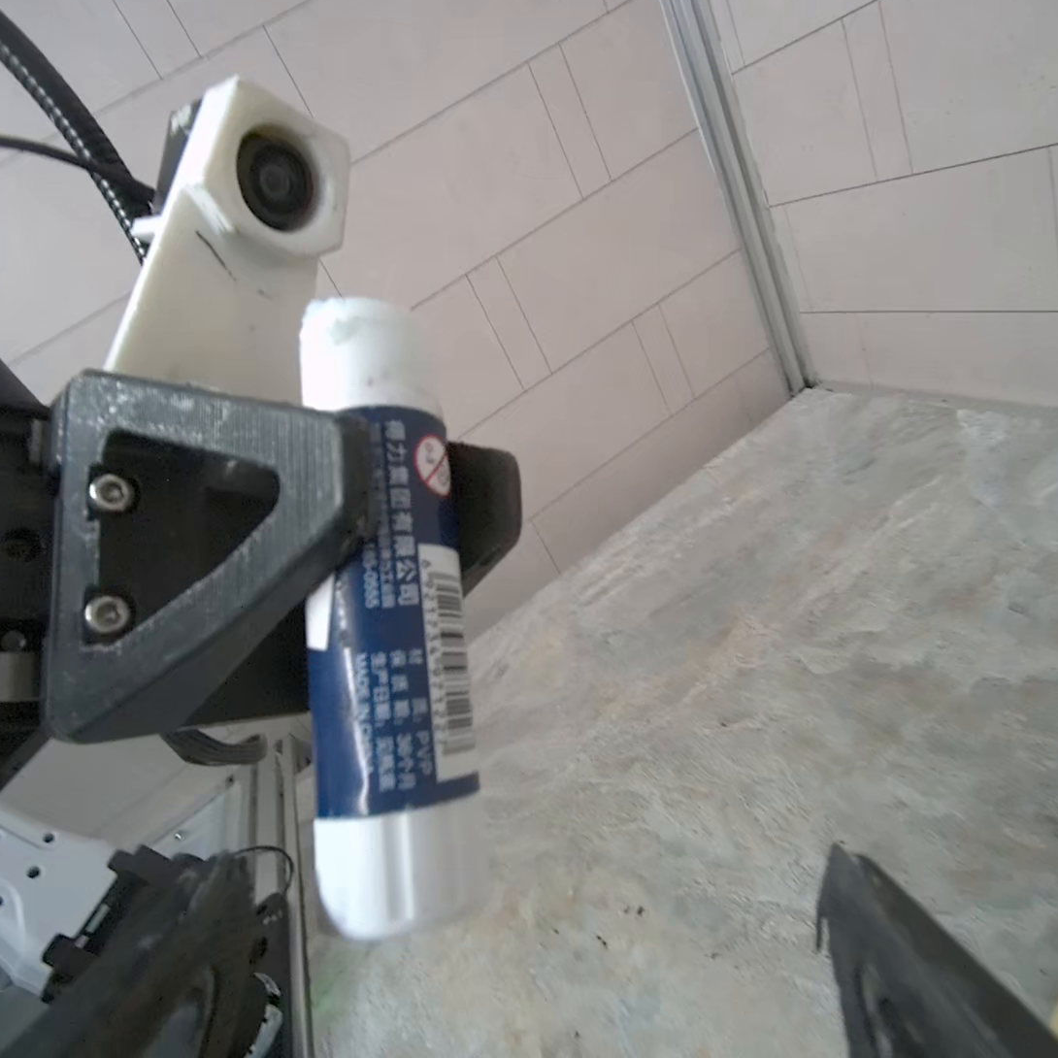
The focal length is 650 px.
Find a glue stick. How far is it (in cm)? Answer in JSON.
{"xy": [390, 700], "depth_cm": 9.5}
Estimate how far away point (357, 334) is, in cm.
10.5
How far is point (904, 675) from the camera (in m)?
0.424
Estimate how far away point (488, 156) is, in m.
0.662
